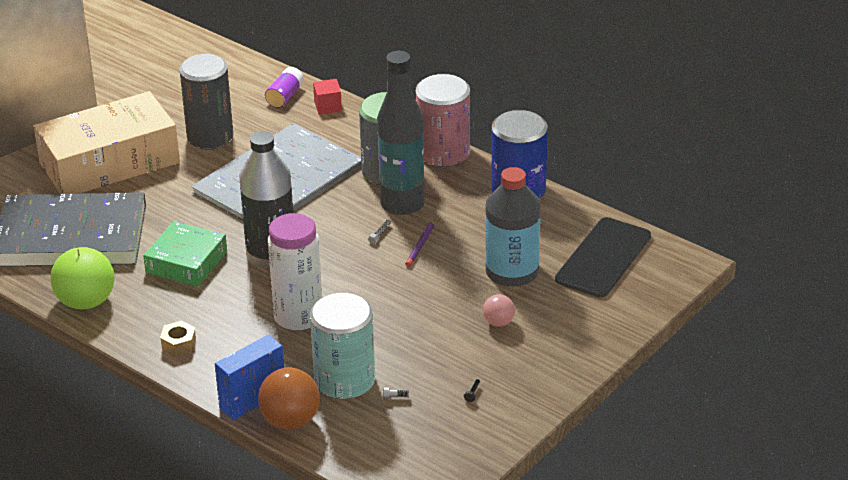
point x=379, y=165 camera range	269cm.
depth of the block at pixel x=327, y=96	289cm.
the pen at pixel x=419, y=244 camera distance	264cm.
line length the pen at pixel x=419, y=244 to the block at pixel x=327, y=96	35cm.
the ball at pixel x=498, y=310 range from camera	250cm.
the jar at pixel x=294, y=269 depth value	246cm.
